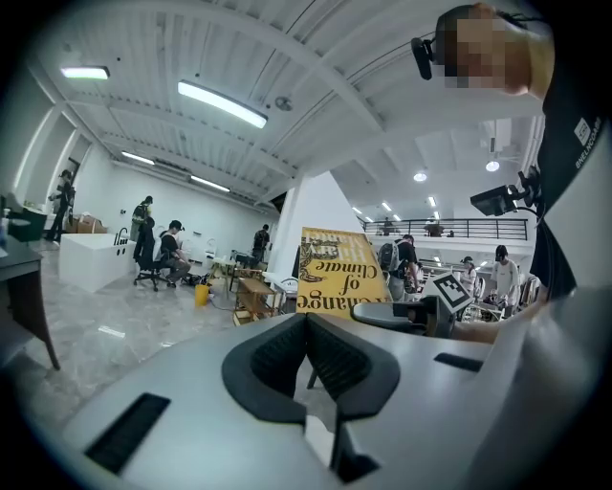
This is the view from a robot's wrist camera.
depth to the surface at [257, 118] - 146 cm.
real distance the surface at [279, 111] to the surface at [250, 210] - 447 cm.
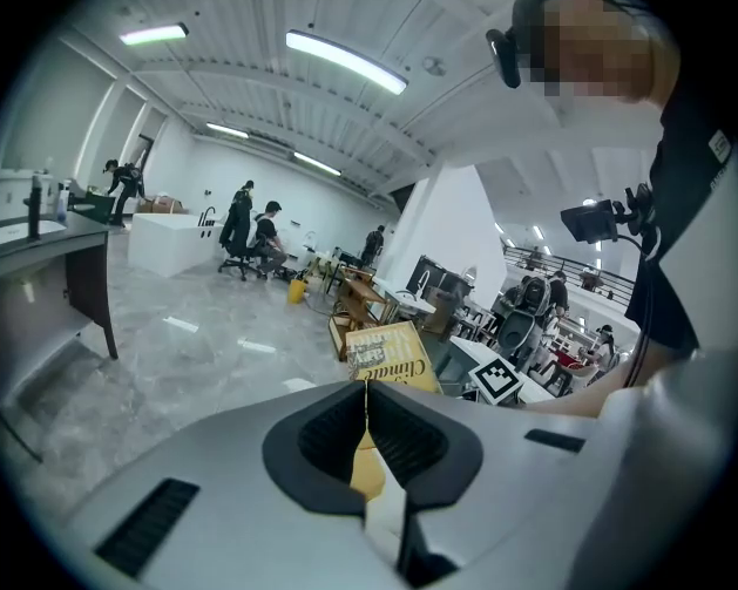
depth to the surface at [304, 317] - 231 cm.
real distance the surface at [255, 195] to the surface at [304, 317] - 459 cm.
